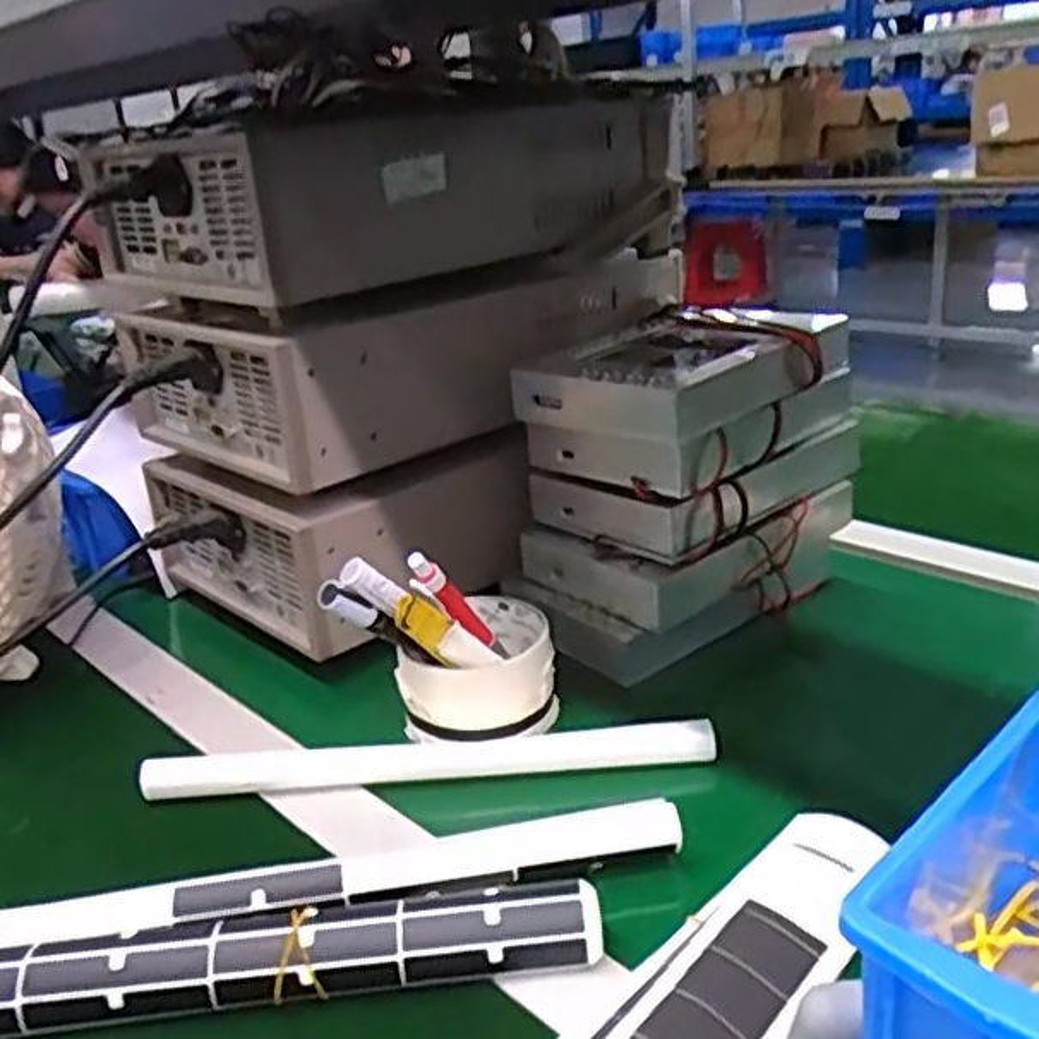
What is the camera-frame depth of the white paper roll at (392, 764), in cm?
52.1
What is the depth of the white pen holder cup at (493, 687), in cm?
57.3
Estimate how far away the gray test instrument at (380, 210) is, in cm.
70.2
